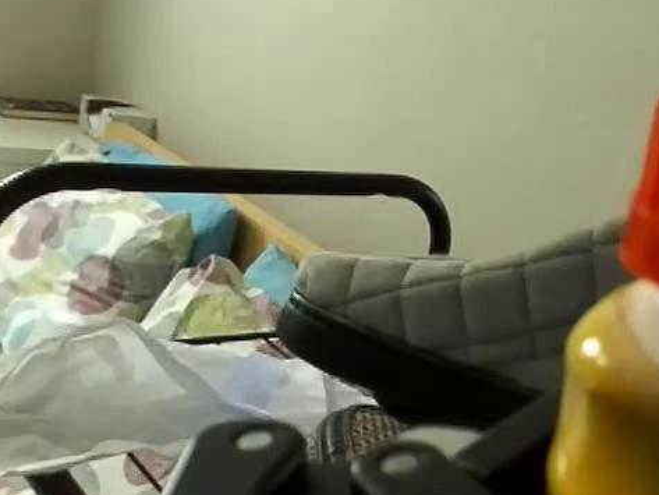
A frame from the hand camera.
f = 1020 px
> I want to know how far the surface at (123,219) is from the camera.
a) 31.2 ft
b) 6.9 ft
c) 11.4 ft
d) 18.9 ft
b
> What's the 3D distance the surface at (433,449) to the surface at (114,59)?
a) 10.5 ft
b) 7.1 ft
a
> Need depth of the surface at (114,59) from the camera.
a) 21.8 ft
b) 45.1 ft
c) 10.5 ft
c
> Find the depth of the surface at (170,211).
a) 7.0 ft
b) 10.5 ft
c) 4.7 ft
d) 15.6 ft
a
> Check whether the distance from the camera to the surface at (183,445) is below 2.6 ft.
a) No
b) Yes
b
